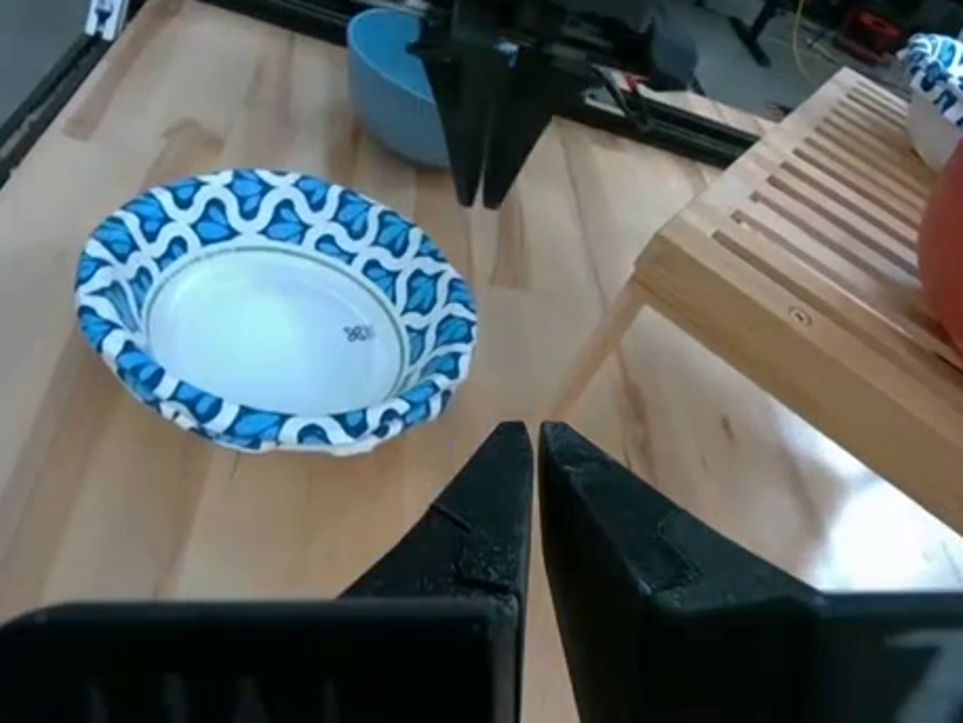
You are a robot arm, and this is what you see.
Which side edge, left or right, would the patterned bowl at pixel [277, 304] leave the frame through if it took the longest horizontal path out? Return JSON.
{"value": "right"}

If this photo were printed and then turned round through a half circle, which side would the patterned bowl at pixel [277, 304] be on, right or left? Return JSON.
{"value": "right"}

